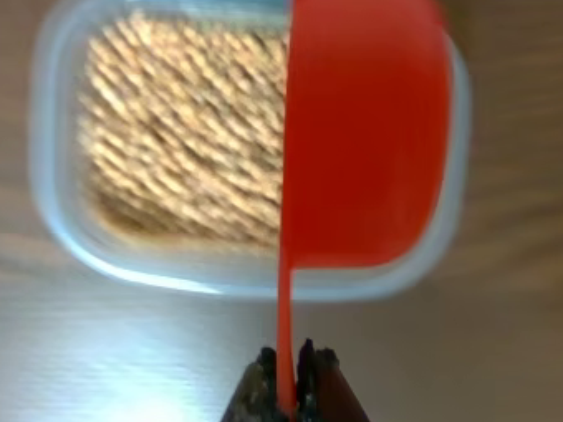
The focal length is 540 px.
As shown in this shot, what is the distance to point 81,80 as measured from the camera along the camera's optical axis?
0.678 feet

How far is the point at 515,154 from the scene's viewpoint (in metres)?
0.279

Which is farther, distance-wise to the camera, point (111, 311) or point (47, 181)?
point (111, 311)

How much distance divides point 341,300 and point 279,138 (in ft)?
0.342

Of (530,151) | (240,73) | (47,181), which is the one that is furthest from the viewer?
(530,151)

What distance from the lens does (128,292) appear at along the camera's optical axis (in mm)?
283

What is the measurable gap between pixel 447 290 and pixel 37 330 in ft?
0.724

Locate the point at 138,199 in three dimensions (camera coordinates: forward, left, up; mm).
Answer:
(224, 60, 5)

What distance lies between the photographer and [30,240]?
27.6cm

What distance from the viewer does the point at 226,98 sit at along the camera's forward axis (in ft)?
0.739

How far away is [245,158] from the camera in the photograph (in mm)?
228

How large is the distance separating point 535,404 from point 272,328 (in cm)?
15.6

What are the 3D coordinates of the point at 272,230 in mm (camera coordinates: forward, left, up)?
(230, 4, -8)

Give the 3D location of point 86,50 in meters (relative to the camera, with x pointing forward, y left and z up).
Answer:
(0.203, 0.074, 0.061)

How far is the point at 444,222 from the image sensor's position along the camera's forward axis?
28.3 cm

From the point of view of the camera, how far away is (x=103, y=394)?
29.2cm

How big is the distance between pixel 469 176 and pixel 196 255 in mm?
149

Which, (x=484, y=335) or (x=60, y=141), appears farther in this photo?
(x=484, y=335)

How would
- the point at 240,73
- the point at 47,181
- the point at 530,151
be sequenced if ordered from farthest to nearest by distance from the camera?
the point at 530,151, the point at 240,73, the point at 47,181

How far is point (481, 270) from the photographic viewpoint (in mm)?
289

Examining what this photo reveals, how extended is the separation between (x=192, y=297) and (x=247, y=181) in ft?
0.285

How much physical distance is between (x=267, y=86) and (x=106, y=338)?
6.34 inches

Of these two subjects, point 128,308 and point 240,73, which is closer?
point 240,73
